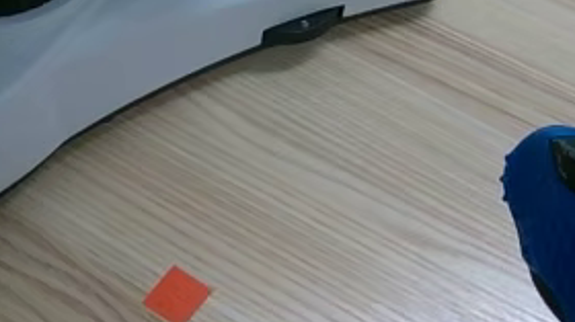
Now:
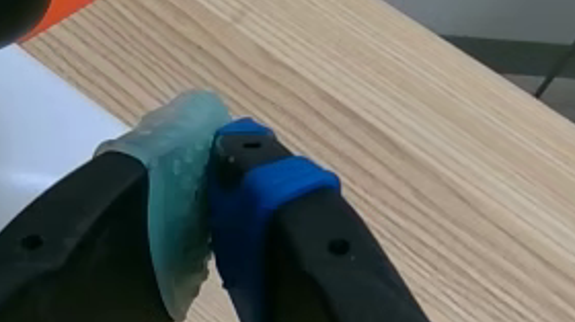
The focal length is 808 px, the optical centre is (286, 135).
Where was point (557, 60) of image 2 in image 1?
out of view
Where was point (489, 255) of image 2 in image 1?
out of view
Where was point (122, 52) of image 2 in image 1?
out of view
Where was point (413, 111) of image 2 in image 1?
out of view
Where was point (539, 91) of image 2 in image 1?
out of view
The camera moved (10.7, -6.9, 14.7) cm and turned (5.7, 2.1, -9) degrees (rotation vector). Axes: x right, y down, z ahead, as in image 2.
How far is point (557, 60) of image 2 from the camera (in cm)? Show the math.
In image 1: out of view, so can't triangulate
Depth by eye ≈ 135.9 cm
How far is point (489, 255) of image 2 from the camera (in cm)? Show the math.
In image 1: out of view, so can't triangulate
Depth by eye ≈ 31.4 cm
